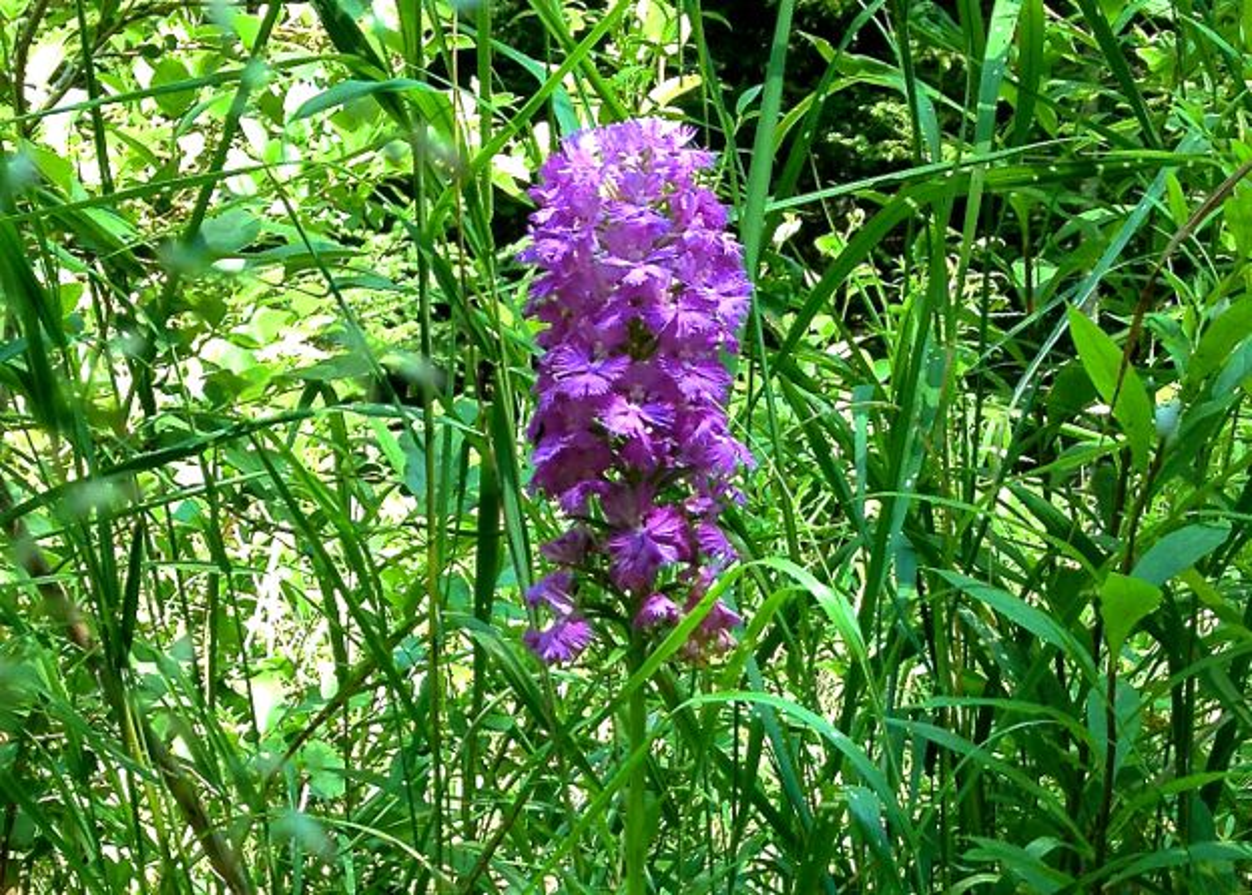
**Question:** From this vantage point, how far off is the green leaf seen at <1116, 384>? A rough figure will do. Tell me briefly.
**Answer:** About 839 millimetres.

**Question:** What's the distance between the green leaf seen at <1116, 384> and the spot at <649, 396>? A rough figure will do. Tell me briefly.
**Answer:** The distance is about 177 millimetres.

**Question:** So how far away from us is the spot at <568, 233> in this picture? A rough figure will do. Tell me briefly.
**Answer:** I'd say 946 millimetres.

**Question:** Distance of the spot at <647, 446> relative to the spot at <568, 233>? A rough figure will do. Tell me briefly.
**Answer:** approx 85 millimetres

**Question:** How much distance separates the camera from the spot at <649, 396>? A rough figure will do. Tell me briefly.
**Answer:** Somewhere near 938 millimetres.

